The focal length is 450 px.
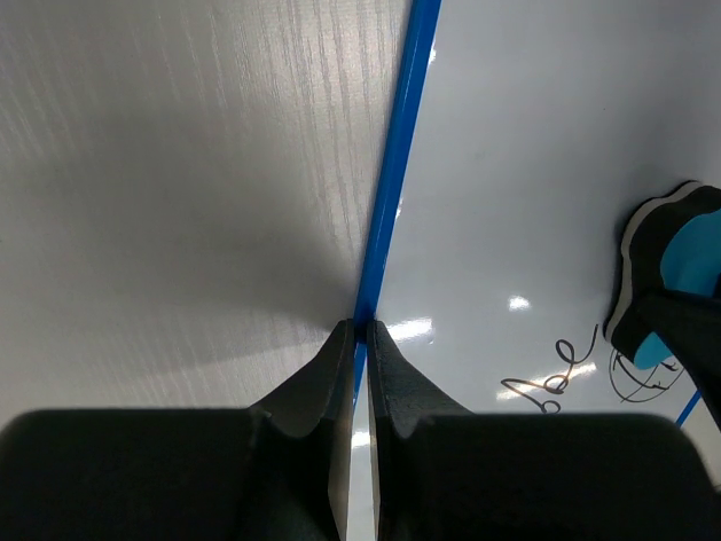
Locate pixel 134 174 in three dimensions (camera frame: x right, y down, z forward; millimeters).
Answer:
(-54, -23, 105)

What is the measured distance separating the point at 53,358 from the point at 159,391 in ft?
0.101

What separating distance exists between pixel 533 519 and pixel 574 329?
17.5cm

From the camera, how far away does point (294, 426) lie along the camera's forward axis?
6.4 cm

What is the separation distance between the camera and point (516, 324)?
169 mm

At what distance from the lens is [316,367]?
98 millimetres

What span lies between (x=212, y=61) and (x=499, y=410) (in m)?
0.177

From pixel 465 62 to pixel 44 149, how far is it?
10.2 cm

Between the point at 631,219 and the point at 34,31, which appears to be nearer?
the point at 34,31

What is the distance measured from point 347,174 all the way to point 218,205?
0.035 meters

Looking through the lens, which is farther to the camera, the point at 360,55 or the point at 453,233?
the point at 453,233

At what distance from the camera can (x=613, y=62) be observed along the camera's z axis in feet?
0.407

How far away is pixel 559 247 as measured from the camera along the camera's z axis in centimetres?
15.5

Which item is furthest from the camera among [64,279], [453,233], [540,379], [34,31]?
[540,379]

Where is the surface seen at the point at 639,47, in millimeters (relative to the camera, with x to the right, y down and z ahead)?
(78, -62, 124)

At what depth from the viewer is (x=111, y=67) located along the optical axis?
0.093 meters

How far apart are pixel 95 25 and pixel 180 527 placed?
10.0cm

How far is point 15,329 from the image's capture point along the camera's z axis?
116 mm

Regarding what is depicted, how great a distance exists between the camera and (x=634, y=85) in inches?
5.09

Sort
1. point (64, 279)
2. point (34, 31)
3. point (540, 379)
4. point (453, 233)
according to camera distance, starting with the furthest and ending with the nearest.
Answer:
point (540, 379) → point (453, 233) → point (64, 279) → point (34, 31)

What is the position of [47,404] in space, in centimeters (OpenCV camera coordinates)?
(-9.4, 4.0, 13.0)

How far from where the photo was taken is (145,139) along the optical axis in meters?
0.102

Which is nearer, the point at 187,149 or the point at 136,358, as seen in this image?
the point at 187,149
